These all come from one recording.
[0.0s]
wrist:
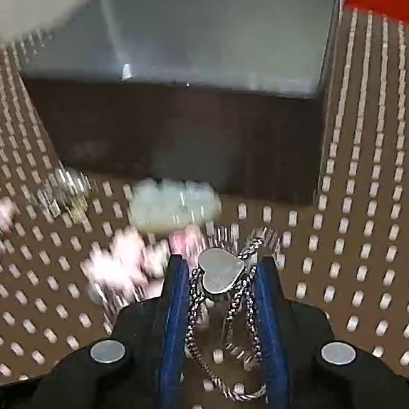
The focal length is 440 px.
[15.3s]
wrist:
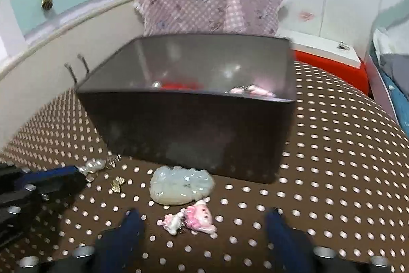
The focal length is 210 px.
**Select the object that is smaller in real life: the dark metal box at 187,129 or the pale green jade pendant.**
the pale green jade pendant

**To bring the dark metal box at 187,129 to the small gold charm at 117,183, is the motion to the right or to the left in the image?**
left

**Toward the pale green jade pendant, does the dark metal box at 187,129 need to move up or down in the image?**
down

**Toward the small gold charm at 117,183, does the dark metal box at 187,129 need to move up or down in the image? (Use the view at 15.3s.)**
down

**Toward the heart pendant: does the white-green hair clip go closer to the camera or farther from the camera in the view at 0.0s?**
closer

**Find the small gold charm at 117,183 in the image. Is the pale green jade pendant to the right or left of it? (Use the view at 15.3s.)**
right

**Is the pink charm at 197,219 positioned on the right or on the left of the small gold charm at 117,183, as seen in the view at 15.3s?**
right

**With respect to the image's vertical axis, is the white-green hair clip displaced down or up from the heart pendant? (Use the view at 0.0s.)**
up

